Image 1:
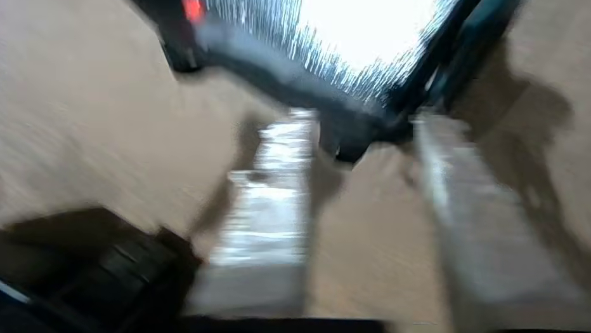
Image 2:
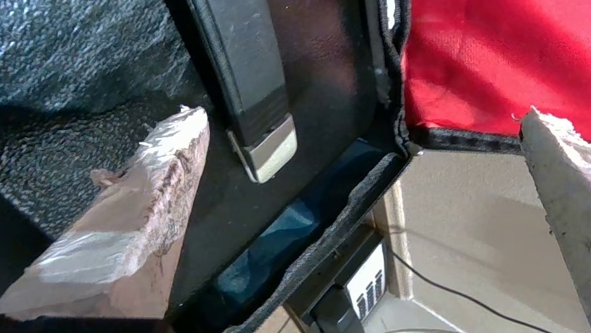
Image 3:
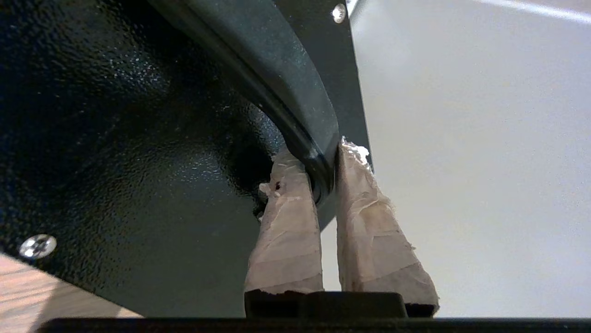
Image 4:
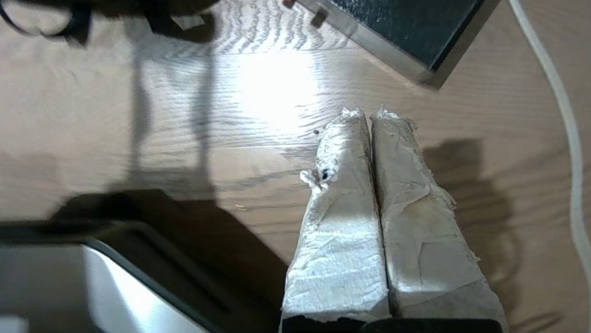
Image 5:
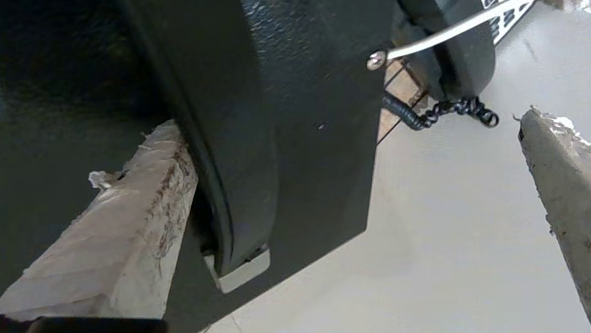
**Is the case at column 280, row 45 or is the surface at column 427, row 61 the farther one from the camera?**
the surface at column 427, row 61

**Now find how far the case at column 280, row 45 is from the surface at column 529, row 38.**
15.5 in

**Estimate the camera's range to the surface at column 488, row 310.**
14.4 in

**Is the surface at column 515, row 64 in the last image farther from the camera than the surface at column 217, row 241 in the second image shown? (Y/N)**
Y

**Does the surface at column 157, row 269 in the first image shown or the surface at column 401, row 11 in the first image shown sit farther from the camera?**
the surface at column 157, row 269 in the first image shown

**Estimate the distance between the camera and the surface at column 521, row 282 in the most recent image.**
14.1 in

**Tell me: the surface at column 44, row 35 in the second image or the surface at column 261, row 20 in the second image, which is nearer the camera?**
the surface at column 44, row 35 in the second image

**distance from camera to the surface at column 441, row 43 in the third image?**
16.4 in

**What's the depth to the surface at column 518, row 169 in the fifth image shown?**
15.0 in

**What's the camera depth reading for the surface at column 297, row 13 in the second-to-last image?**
22.4 in

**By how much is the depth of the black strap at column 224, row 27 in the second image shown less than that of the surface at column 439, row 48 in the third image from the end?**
11.0 in

